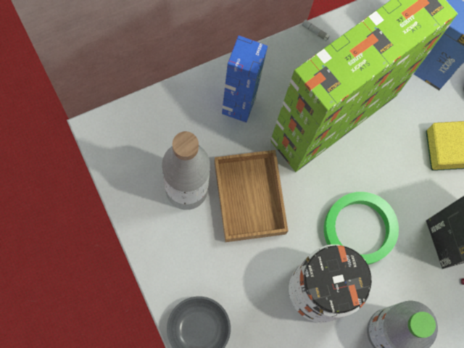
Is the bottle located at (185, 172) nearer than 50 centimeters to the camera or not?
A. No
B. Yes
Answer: A
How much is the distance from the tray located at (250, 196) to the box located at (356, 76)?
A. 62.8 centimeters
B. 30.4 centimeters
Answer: B
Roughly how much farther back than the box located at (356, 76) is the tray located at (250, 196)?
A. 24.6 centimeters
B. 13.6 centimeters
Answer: A
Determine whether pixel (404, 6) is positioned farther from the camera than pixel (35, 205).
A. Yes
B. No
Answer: B
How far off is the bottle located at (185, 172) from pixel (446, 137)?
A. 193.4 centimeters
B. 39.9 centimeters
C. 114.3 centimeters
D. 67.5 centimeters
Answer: B
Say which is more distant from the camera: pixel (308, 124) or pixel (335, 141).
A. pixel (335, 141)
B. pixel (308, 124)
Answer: A
